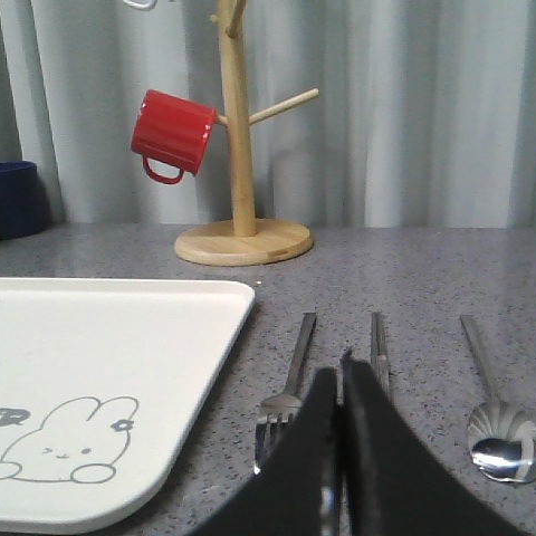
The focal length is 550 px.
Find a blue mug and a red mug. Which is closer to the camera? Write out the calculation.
Blue mug: pixel (13, 195), depth ≈ 63.6 cm
Red mug: pixel (172, 131), depth ≈ 52.4 cm
Depths: 52.4 < 63.6
Answer: red mug
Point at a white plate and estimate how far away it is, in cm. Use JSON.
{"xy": [99, 369], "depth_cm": 35.6}
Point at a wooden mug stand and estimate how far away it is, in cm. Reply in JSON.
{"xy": [243, 240], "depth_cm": 59.0}
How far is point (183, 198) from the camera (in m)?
0.705
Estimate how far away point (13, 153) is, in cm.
72.9
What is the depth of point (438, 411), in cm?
31.1
